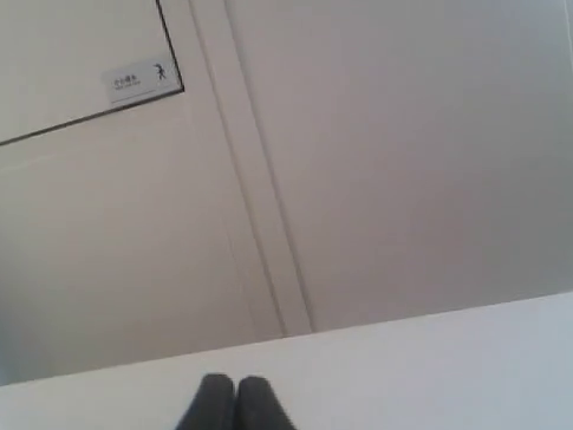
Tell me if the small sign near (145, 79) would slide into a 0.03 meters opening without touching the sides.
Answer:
nope
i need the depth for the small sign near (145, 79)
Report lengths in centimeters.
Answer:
approx. 106.2 centimeters
